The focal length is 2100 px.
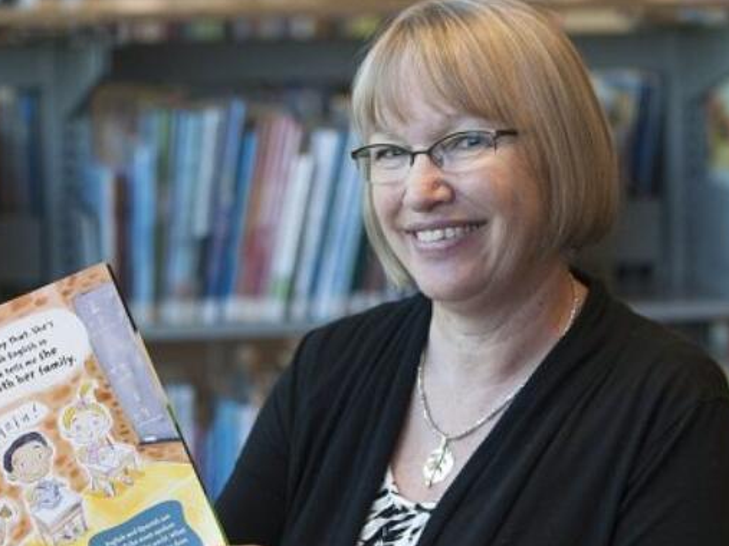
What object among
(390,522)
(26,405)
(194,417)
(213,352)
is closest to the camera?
(26,405)

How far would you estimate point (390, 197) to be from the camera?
208cm

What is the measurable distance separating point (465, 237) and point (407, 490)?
0.91 feet

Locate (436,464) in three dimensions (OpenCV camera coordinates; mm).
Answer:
(73, 195, 2132)

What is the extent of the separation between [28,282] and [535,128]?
201 cm

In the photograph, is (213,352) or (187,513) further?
(213,352)

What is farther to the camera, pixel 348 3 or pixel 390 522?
pixel 348 3

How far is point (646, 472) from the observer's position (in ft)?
6.47

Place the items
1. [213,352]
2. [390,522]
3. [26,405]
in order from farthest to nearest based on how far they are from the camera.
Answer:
[213,352] → [390,522] → [26,405]

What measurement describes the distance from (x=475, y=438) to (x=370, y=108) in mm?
351

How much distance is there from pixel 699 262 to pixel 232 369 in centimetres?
107

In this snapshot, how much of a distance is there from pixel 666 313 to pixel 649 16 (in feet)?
3.15

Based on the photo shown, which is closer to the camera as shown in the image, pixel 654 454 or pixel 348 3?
pixel 654 454

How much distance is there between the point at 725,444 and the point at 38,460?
2.17 feet

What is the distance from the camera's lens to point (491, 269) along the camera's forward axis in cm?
205

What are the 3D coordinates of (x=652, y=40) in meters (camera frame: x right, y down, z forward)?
(0.56, -0.45, 4.08)

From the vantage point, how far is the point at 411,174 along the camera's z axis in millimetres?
2048

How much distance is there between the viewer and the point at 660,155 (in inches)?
163

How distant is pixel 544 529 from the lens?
199cm

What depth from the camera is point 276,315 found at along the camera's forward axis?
384 cm

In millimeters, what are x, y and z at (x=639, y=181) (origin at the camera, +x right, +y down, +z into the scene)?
(535, -178, 4111)

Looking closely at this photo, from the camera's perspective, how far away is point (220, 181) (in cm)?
379

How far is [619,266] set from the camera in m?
4.13
